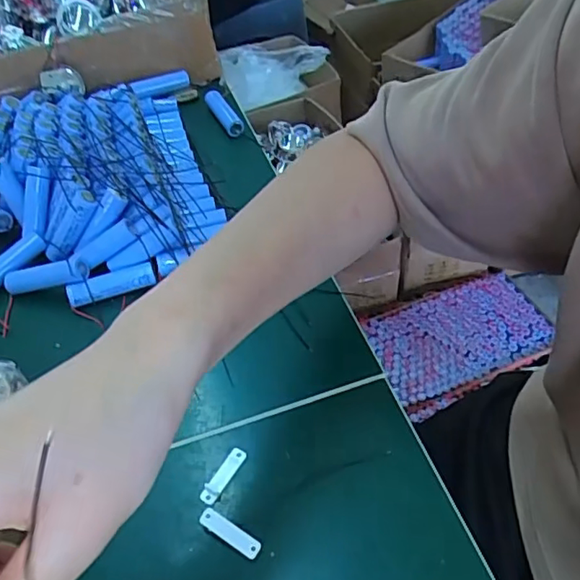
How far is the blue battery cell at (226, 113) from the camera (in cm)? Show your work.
Edges: (207, 91), (240, 135)
Real span ~ 5.6 cm
Apparent span = sqrt((240 - 207)**2 + (135 - 91)**2) = 55 px
Focal length ~ 570 px
Distance from the camera = focal length * real span / apparent span = 570 * 5.6 / 55 = 58.0 cm
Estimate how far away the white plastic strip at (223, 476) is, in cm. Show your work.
Edges: (241, 449), (203, 503)
Real span ~ 3.9 cm
Apparent span = sqrt((241 - 203)**2 + (503 - 449)**2) = 66 px
Distance from the camera = focal length * real span / apparent span = 570 * 3.9 / 66 = 33.7 cm
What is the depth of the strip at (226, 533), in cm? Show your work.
Edges: (201, 514), (258, 553)
Real span ~ 3.9 cm
Apparent span = sqrt((258 - 201)**2 + (553 - 514)**2) = 69 px
Distance from the camera = focal length * real span / apparent span = 570 * 3.9 / 69 = 32.2 cm
